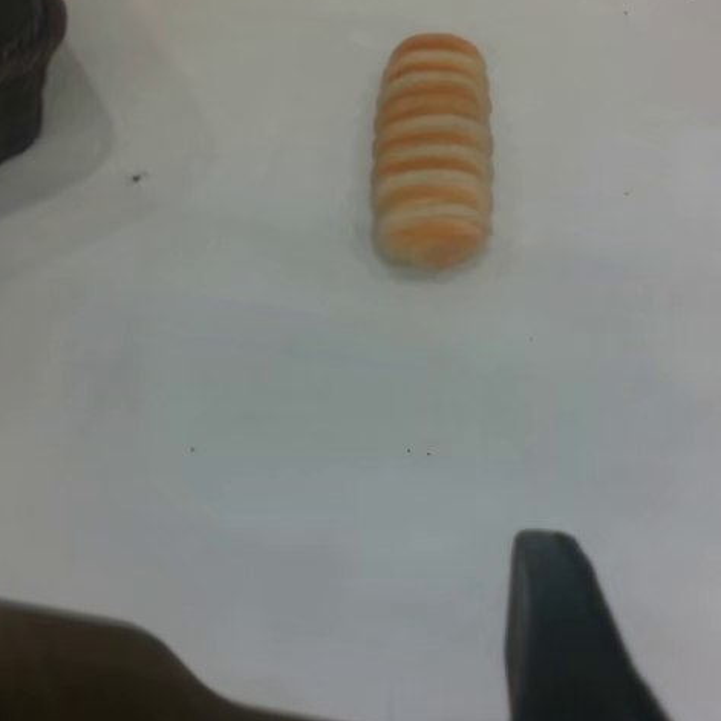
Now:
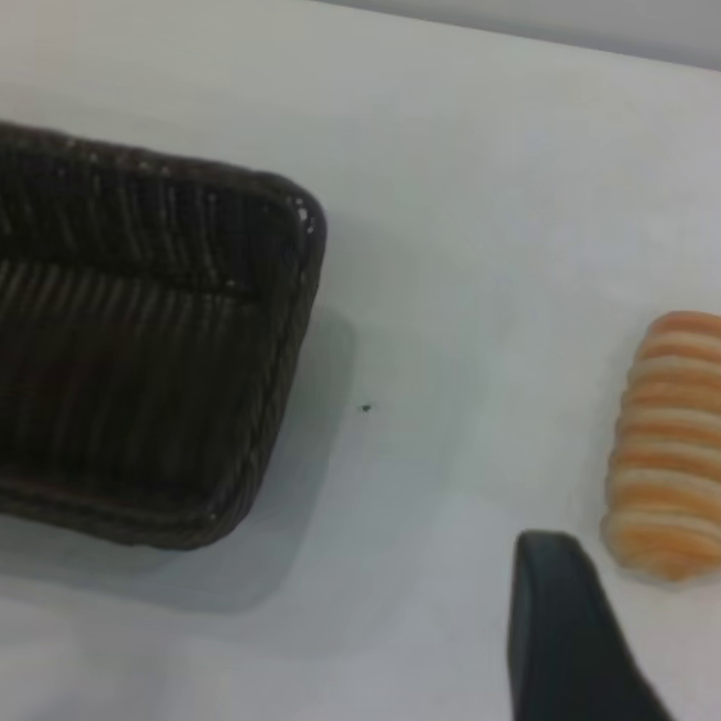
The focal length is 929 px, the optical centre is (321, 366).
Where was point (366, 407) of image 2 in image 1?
[136, 178]
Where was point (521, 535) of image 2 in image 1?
[303, 262]
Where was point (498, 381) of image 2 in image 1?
[261, 135]
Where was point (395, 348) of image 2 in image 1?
[156, 119]
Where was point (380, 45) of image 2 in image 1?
out of view
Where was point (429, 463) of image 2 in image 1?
[208, 218]
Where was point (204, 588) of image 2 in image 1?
[3, 370]
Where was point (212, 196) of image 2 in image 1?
out of view
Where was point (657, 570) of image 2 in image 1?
[425, 263]
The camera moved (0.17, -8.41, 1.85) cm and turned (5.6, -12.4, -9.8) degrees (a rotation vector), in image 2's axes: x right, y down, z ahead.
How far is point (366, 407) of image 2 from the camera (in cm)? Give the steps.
Match in image 1: (136, 178)
Lens distortion: small
Without the rotation = (136, 178) rotated by (-5.6, 12.4, 9.8) degrees = (366, 262)
Disparity in y = 262 − 407 = -145 px
Pixels from centre = 262 − 366 = -104 px
Depth = (focal length × move down − pixels from centre × move ahead) ÷ disparity = (929 × (-8.41) − (-104) × 1.85) ÷ (-145) = (-7812.89 − (-192.4)) ÷ (-145) = -7620.49 ÷ (-145) = 52.6 cm
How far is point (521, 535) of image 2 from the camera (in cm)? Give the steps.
Match in image 1: (303, 262)
Lens distortion: small
Without the rotation = (303, 262) rotated by (-5.6, 12.4, 9.8) degrees = (516, 368)
Disparity in y = 368 − 535 = -167 px
Pixels from centre = 368 − 366 = 2 px
Depth = (focal length × move down − pixels from centre × move ahead) ÷ disparity = (929 × (-8.41) − 2 × 1.85) ÷ (-167) = (-7812.89 − 3.7) ÷ (-167) = -7816.59 ÷ (-167) = 46.8 cm
